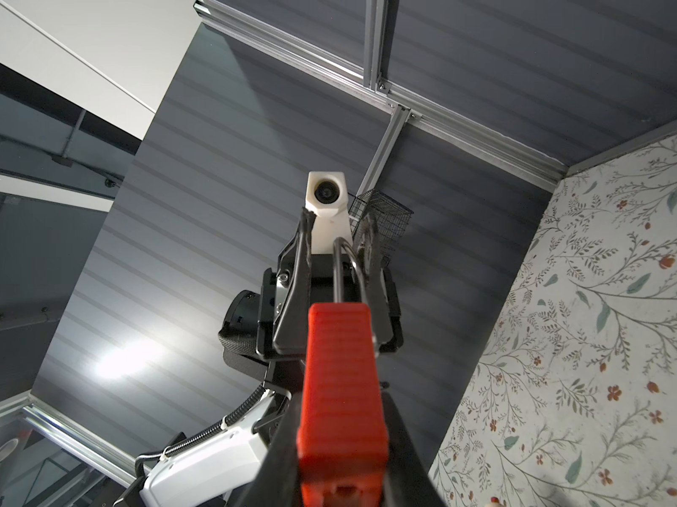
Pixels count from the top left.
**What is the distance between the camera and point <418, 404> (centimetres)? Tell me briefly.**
The distance from the camera to point <418, 404> is 65.9 centimetres.

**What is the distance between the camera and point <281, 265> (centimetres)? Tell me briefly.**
The distance from the camera to point <281, 265> is 19.4 centimetres.

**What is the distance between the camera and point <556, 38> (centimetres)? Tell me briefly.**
The distance from the camera to point <556, 38> is 38.2 centimetres.

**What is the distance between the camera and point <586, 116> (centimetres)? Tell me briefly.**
The distance from the camera to point <586, 116> is 47.3 centimetres.

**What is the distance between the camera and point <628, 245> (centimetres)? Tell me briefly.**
The distance from the camera to point <628, 245> is 36.8 centimetres.

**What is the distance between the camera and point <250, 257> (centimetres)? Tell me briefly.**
The distance from the camera to point <250, 257> is 69.4 centimetres.

